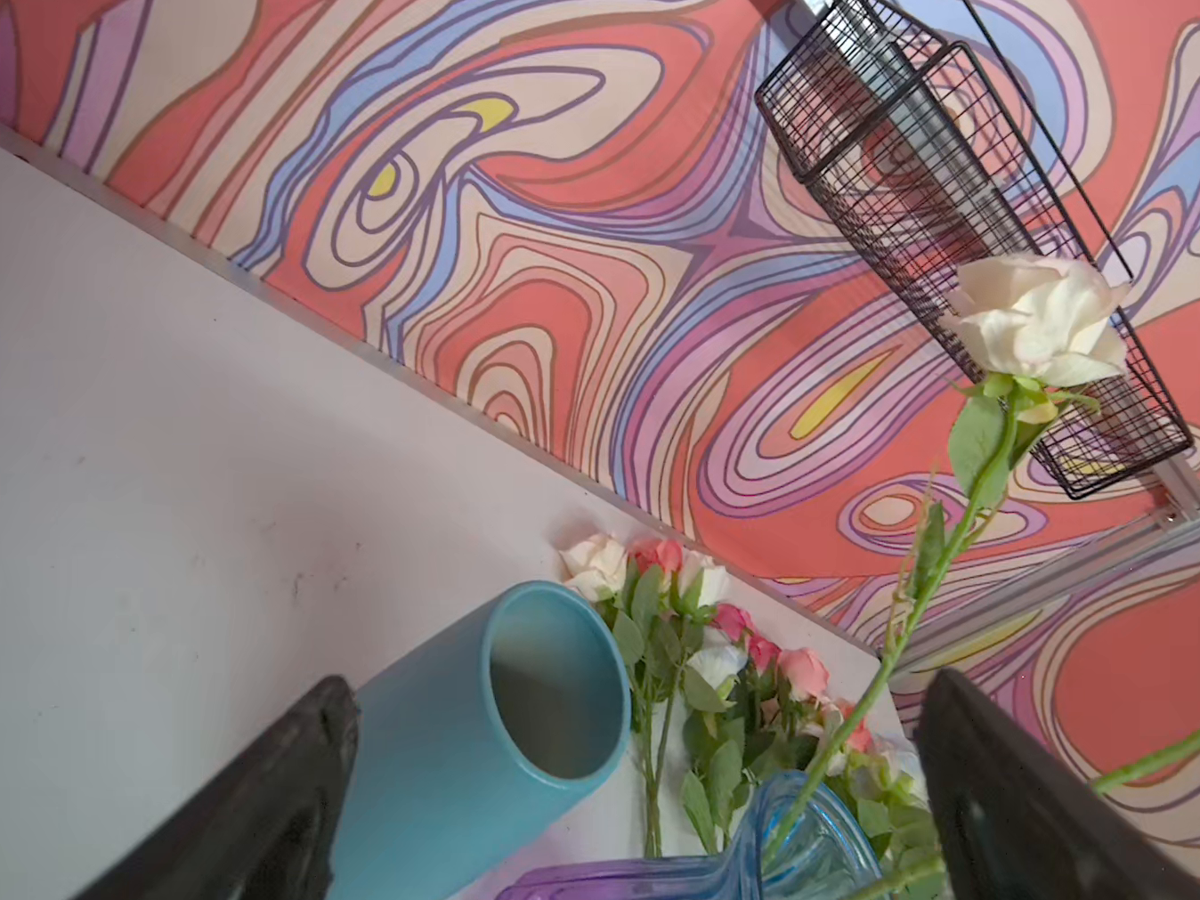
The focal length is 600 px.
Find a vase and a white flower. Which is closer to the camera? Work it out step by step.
Vase: pixel (826, 861), depth ≈ 28.1 cm
White flower: pixel (1033, 304), depth ≈ 25.4 cm
Compare the depths: 25.4 < 28.1
Answer: white flower
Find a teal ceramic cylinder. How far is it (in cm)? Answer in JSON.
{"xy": [494, 720], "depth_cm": 19.6}
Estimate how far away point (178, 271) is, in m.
0.463
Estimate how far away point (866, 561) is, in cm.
81.9
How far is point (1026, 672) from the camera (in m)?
0.806
